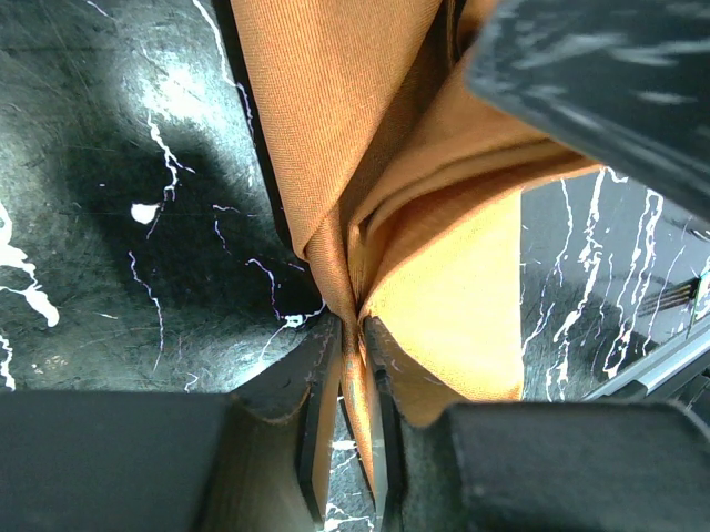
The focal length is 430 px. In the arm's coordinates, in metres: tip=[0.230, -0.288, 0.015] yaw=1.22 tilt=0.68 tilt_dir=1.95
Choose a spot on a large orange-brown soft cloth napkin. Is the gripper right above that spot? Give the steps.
Large orange-brown soft cloth napkin: at (403, 174)
Spot straight below the gripper: (351, 326)
Error right in the image ~ 0.008 m
Error up in the image ~ 0.054 m
Image right, in the arm's axes = (cos(yaw), sin(yaw)) = (cos(1.22), sin(1.22)) = (0.344, 0.939)
Image up, in the arm's axes = (-sin(yaw), cos(yaw)) = (-0.939, 0.344)
Move = error right * image right + error up * image up = 0.008 * (0.344, 0.939) + 0.054 * (-0.939, 0.344) = (-0.048, 0.026) m
New position = tip + move = (0.230, -0.288) + (-0.048, 0.026) = (0.182, -0.262) m
Distance to move = sqrt((-0.048)**2 + 0.026**2) = 0.055 m
Lined up (within 0.02 m)? 0.055 >= 0.02, so no
